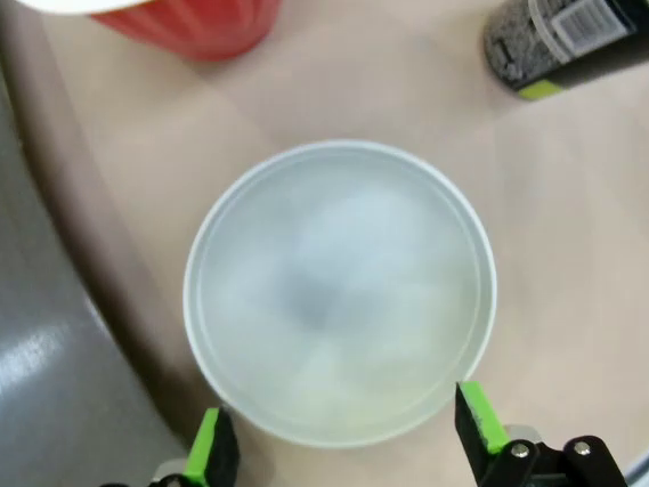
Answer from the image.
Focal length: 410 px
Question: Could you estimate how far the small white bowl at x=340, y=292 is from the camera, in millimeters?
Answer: Around 191 mm

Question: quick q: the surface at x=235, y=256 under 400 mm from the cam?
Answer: Yep

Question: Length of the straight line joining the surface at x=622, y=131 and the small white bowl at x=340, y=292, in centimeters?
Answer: Around 20.2 cm

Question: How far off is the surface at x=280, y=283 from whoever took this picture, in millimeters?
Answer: Around 185 mm

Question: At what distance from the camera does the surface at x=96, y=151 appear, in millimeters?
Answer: Around 163 mm

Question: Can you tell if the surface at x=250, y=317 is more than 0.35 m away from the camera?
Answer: Nope

